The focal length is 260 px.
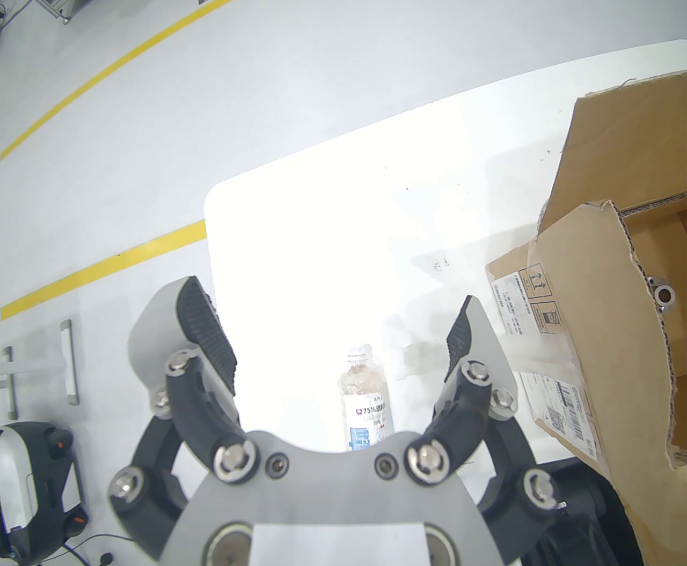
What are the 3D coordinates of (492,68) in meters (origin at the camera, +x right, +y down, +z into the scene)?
(0.663, -0.909, 0.999)

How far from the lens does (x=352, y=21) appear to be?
1.17m

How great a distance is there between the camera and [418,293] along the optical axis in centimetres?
40.6

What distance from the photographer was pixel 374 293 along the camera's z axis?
0.42 metres

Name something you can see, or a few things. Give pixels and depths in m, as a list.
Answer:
- small bottle (366, 396): 0.348 m

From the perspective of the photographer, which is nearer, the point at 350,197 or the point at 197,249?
the point at 350,197

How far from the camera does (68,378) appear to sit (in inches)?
51.34

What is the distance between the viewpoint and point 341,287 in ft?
1.43

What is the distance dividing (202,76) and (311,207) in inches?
59.20

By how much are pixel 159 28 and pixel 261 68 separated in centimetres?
94.5

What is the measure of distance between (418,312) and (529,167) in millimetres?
287

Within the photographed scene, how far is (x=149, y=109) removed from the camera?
140.5 cm

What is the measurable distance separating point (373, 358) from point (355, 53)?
4.628ft

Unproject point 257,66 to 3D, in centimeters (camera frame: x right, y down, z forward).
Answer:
(-39.5, -112.6, 126.1)

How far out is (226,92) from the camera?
1.29 m

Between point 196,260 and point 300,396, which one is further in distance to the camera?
point 196,260

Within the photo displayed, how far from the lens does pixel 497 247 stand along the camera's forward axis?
1.264 feet

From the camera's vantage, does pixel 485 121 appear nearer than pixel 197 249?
Yes
